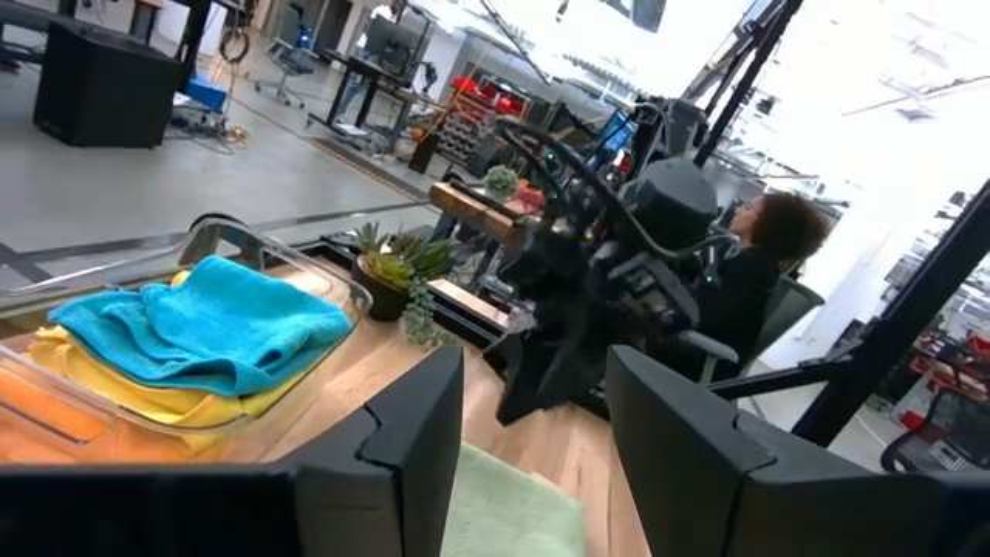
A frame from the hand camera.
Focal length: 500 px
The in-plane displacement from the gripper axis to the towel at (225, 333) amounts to 219 millimetres left and 111 millimetres down.
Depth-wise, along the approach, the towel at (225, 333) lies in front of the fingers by 246 millimetres.
